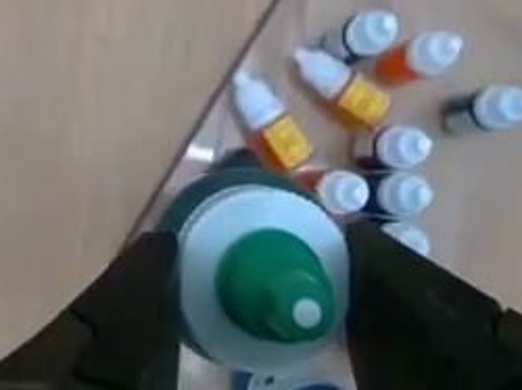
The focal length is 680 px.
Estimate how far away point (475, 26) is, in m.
0.332
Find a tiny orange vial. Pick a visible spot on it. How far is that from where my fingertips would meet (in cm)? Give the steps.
Where the fingertips would meet: at (259, 248), depth ≈ 10.9 cm
Tiny orange vial: at (422, 59), depth ≈ 28.7 cm
Forward = object depth − fingertip depth = 28.7 − 10.9 = 17.8 cm
Right of the fingertips ≈ 8.7 cm
Down from the fingertips ≈ -5.0 cm
Straight-line distance = √(forward² + right² + down²) = √(17.8² + 8.7² + (-5.0)²) = 20.4 cm
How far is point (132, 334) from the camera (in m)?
0.068
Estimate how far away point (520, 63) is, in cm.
33.5
